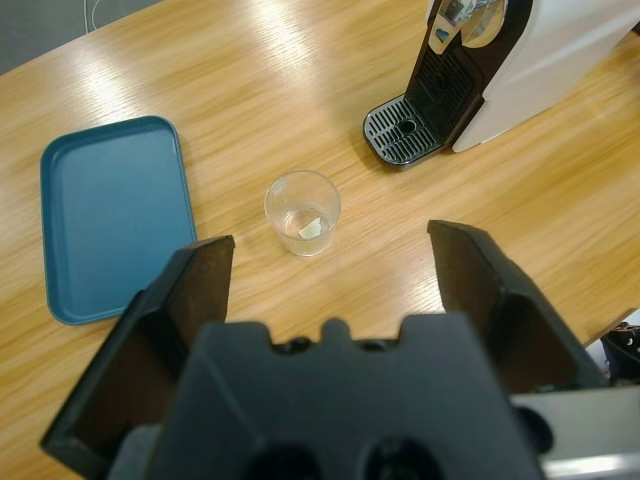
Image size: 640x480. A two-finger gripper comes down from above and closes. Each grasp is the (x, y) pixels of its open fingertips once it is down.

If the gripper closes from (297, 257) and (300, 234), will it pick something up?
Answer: Yes

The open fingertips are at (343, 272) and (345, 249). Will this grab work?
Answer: No

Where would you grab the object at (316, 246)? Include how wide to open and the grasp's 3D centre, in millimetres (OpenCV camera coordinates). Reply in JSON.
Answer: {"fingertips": [[299, 258], [302, 233]], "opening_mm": 28, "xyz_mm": [-28, -14, 314]}

